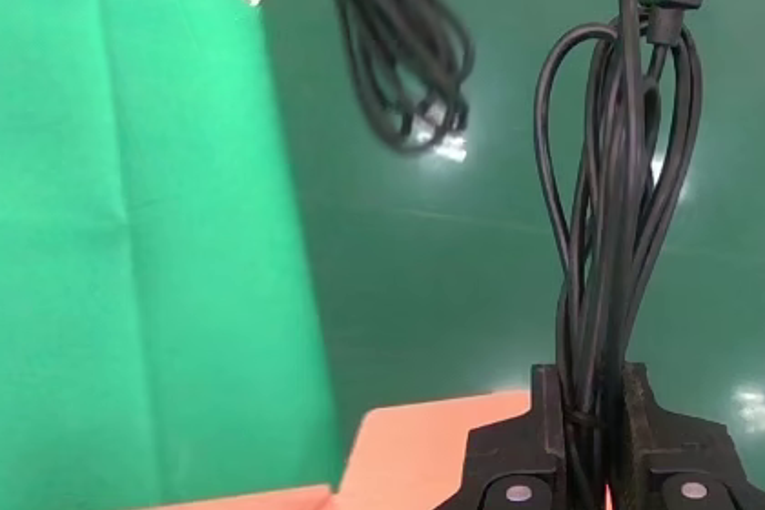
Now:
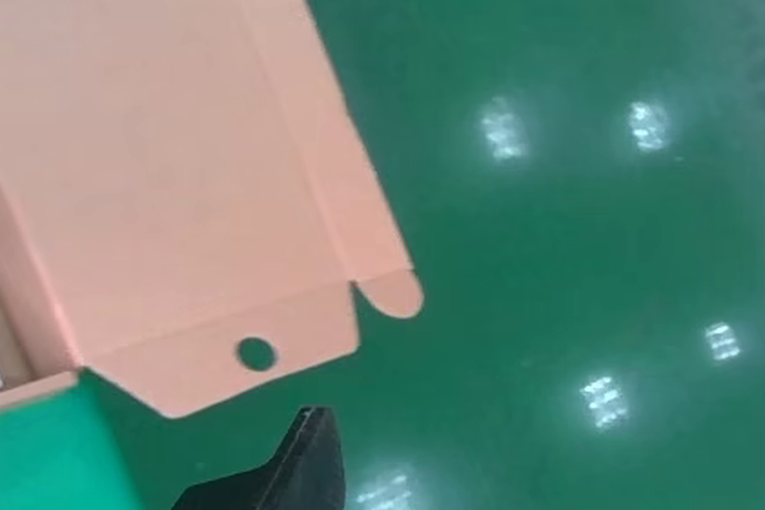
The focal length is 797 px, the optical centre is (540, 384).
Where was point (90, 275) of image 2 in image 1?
out of view
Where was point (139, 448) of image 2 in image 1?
out of view
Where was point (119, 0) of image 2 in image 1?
out of view
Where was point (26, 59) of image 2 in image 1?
out of view
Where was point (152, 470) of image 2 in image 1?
out of view
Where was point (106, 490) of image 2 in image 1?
out of view
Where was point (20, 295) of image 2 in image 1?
out of view
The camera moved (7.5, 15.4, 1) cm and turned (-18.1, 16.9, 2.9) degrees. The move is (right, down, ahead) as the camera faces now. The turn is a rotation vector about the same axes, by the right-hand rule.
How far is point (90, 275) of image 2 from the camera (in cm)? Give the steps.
Match in image 1: out of view, so can't triangulate
Depth ≈ 37.9 cm
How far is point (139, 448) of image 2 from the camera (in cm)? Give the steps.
Match in image 1: out of view, so can't triangulate
Depth ≈ 46.1 cm
